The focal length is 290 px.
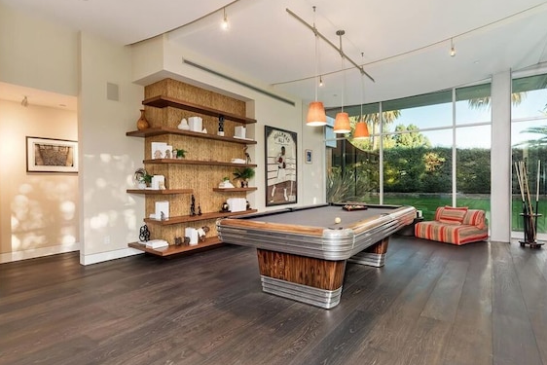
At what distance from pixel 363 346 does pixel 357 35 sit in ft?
13.1

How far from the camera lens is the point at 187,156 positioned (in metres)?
5.33

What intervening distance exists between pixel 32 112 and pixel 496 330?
22.7 feet

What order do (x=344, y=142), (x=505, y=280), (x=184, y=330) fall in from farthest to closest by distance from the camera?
(x=344, y=142) → (x=505, y=280) → (x=184, y=330)

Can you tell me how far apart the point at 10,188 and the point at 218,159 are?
331 centimetres

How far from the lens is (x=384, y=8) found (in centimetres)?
355

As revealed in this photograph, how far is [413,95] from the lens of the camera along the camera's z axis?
7.03 meters

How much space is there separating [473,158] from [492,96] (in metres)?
1.31

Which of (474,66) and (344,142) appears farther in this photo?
(344,142)

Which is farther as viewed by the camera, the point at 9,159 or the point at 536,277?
the point at 9,159

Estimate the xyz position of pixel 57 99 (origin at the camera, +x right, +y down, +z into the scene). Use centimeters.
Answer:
(-337, -129, 476)

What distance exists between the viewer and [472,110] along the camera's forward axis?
630cm

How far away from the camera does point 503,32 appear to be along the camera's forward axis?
4055 millimetres

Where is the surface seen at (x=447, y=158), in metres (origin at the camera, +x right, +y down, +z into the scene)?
(4.07, -0.57, 6.64)

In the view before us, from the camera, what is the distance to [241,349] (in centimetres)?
215

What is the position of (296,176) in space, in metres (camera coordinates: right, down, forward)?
(0.60, -0.15, 7.47)

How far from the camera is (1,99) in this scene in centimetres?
478

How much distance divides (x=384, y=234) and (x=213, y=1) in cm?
333

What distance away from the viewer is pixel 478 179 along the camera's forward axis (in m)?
6.22

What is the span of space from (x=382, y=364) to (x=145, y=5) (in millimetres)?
4406

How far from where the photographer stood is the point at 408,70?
544cm

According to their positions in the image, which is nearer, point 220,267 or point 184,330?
point 184,330

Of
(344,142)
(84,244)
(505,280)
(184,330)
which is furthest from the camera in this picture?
(344,142)
